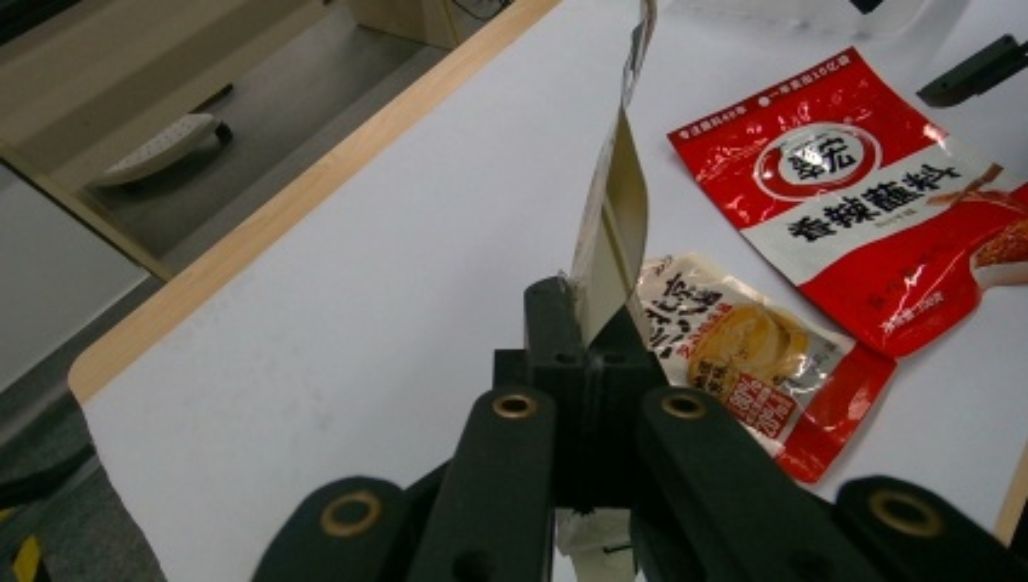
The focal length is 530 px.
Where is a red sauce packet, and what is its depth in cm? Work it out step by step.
Pixel: (861, 200)
Opposite edges: (759, 95), (978, 298)
Size in the image = sqrt((978 - 759)^2 + (298 - 95)^2) = 299 px
True size ≈ 20.5 cm
Distance = focal length * true size / size in the image = 530 * 20.5 / 299 = 36.3 cm
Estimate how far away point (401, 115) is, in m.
0.569
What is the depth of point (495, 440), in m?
0.065
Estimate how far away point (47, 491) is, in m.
1.096
